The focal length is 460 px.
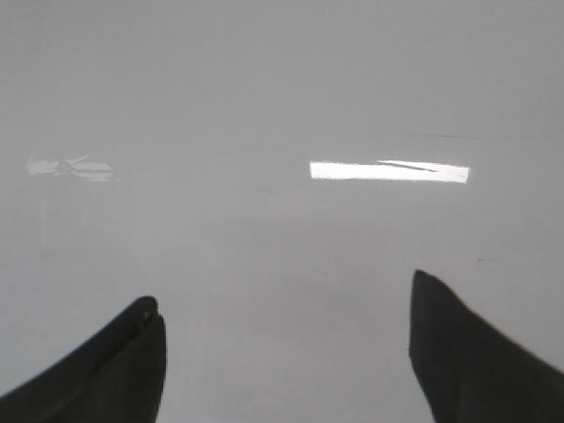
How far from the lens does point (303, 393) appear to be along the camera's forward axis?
0.40 m

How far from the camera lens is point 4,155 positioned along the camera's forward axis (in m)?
0.43

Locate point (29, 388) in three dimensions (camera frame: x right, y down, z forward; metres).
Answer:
(-0.041, 0.028, 0.076)

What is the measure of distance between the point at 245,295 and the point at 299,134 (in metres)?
0.15

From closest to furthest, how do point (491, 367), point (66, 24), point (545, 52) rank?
1. point (491, 367)
2. point (545, 52)
3. point (66, 24)

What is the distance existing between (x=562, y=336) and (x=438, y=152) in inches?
6.84

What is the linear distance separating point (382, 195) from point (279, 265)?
105 millimetres

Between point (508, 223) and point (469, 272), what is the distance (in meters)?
0.05

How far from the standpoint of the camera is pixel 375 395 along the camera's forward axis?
39.3cm

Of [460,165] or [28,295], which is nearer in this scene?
[460,165]

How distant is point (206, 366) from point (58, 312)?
14.5cm

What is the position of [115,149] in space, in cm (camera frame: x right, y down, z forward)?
(-15.0, -5.6, 41.8)

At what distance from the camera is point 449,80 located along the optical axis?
0.38 m

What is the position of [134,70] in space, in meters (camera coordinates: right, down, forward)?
(-0.131, -0.126, 0.412)

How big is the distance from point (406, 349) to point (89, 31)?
39.0 cm

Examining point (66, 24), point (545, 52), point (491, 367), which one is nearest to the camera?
point (491, 367)

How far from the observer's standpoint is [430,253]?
1.255ft

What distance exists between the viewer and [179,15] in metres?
0.40

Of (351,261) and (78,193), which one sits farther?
(78,193)

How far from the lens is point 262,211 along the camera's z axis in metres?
0.40

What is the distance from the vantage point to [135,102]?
413mm

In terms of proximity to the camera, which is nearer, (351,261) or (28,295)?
(351,261)

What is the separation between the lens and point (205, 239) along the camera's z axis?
409mm
